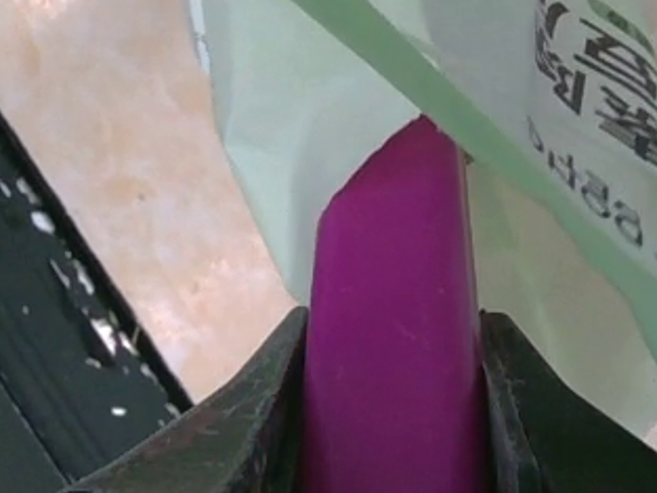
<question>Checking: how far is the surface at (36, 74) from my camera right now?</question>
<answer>43.6 cm</answer>
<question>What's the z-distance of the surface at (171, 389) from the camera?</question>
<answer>43.8 cm</answer>
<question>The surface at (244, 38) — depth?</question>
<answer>14.9 cm</answer>
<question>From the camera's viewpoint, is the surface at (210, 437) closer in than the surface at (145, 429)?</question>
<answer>yes</answer>
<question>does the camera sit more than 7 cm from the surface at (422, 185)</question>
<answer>yes</answer>
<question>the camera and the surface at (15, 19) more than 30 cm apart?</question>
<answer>yes</answer>
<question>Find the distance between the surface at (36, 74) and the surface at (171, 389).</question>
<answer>15.9 cm</answer>
